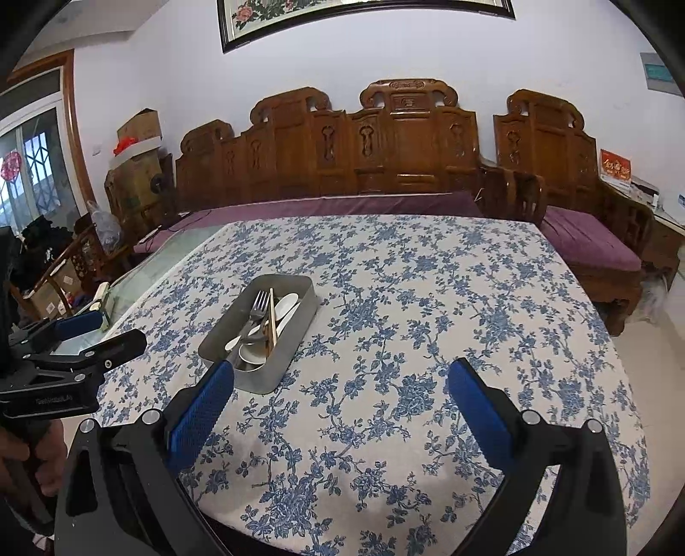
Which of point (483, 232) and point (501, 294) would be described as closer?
point (501, 294)

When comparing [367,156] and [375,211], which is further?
[367,156]

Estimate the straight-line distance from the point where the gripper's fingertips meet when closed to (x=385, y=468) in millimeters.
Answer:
190

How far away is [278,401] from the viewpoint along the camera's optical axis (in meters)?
0.318

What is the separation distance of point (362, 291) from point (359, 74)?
1.329 metres

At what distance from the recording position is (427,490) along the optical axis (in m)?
0.200

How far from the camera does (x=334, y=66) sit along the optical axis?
1088 millimetres

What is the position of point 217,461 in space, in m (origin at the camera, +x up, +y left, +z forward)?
(-0.211, 0.151, 0.246)

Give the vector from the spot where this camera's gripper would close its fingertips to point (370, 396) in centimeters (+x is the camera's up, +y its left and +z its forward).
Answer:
(-9.8, -3.6, 18.0)

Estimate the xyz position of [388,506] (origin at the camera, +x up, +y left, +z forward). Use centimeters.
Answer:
(-21.8, -4.7, 19.3)

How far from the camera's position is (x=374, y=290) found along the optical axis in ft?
1.584

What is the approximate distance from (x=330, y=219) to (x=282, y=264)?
0.887ft

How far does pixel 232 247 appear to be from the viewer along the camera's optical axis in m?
0.745

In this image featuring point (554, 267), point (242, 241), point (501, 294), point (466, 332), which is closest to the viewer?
point (466, 332)

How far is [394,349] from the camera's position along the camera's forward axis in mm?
367

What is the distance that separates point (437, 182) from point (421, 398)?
48.47 inches

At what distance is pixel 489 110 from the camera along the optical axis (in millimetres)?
997

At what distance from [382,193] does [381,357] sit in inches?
46.02

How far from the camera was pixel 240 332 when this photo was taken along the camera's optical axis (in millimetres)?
435

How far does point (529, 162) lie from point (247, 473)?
1628 millimetres

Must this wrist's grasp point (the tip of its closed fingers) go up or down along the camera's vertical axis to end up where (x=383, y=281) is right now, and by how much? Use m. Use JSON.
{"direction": "up", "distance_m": 0.051}

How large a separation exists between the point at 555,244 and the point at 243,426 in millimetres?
1041

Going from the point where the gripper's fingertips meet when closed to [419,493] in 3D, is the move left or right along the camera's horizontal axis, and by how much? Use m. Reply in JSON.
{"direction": "right", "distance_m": 0.079}

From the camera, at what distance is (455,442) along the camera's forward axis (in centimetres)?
23.9

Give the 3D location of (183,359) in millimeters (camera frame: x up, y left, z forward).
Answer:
(-125, 277, 392)

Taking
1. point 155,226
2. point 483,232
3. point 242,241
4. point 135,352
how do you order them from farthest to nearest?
point 155,226 > point 242,241 > point 483,232 > point 135,352

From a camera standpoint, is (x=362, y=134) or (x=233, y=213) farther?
(x=233, y=213)
